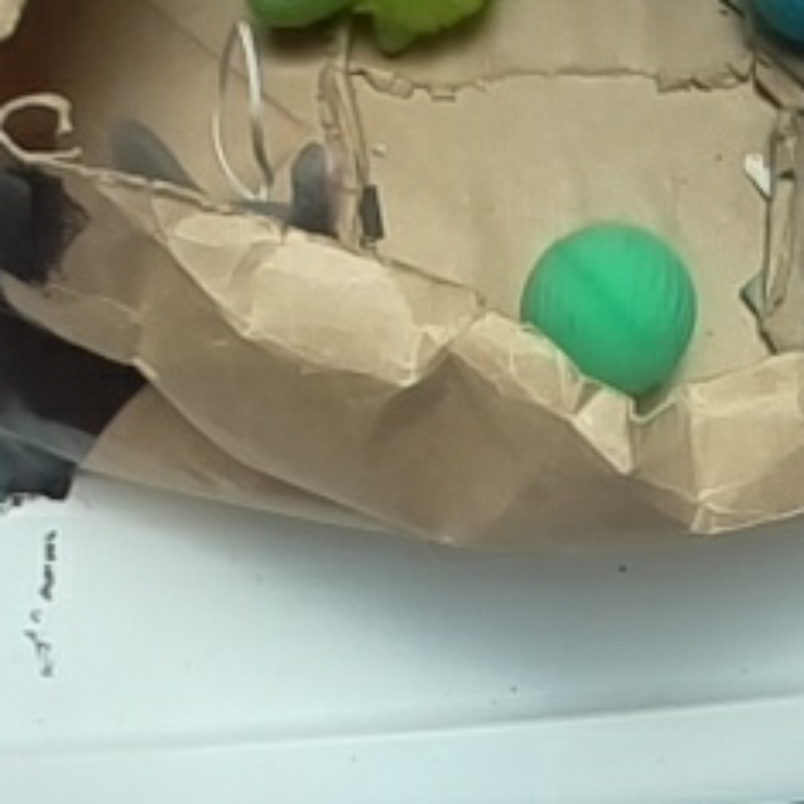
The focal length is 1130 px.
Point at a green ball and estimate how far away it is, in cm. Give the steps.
Position in the image: (614, 302)
Edges: (556, 244), (678, 358)
Span in the image = √((678 - 556)² + (358 - 244)²) = 167 px
True span ≈ 4.1 cm
Distance = focal length × true span / span in the image = 1130 × 4.1 / 167 = 27.7 cm
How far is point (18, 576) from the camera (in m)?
0.279
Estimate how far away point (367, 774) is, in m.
0.277
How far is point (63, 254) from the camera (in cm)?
18.8
